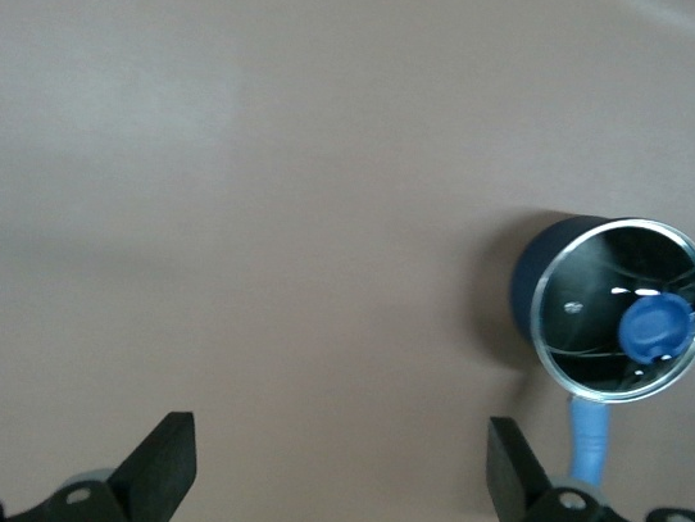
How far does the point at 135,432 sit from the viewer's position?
533mm

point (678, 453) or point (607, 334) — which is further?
point (678, 453)

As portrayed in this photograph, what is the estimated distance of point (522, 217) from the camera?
1.661ft

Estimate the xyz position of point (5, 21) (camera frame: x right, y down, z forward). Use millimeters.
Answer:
(-314, -221, 470)

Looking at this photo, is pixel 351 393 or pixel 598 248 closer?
pixel 598 248

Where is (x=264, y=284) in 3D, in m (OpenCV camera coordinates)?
(-0.084, 0.023, 0.512)

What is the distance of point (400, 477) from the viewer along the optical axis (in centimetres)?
54.7

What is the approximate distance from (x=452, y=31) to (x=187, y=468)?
1.509 feet

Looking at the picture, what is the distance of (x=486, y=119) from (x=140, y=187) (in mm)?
349

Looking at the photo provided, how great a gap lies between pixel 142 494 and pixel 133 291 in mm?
424

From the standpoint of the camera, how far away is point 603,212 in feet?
1.66

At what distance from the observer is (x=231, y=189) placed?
497mm

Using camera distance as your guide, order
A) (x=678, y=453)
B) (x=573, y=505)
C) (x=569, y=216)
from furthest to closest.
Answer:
1. (x=678, y=453)
2. (x=569, y=216)
3. (x=573, y=505)

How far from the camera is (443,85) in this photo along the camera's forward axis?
19.09 inches

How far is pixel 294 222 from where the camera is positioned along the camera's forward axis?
19.80 inches

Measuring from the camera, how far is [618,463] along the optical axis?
550 millimetres

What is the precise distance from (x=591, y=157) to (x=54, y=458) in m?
0.64

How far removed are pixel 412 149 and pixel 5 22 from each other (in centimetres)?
39.5

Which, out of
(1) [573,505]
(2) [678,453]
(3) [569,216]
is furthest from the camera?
(2) [678,453]

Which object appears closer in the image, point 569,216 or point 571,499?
point 571,499

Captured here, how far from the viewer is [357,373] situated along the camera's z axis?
0.53 m

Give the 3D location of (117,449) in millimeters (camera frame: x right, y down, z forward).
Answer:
(-242, 199, 536)

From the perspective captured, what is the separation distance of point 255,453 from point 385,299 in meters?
0.22
